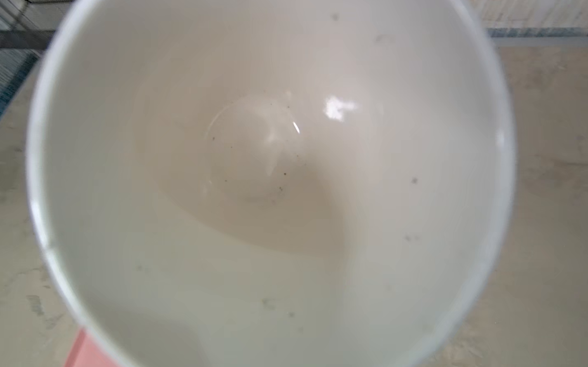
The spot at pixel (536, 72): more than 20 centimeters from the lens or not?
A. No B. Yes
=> B
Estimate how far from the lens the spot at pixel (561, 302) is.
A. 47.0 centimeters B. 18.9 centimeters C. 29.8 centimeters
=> C
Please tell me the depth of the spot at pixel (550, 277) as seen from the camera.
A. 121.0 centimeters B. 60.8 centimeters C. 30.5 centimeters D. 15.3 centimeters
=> C
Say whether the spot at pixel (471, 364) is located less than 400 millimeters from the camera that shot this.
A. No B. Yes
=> B
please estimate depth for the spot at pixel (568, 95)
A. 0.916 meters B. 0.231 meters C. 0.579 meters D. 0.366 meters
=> D
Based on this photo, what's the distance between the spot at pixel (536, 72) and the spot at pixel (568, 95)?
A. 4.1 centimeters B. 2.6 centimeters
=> A
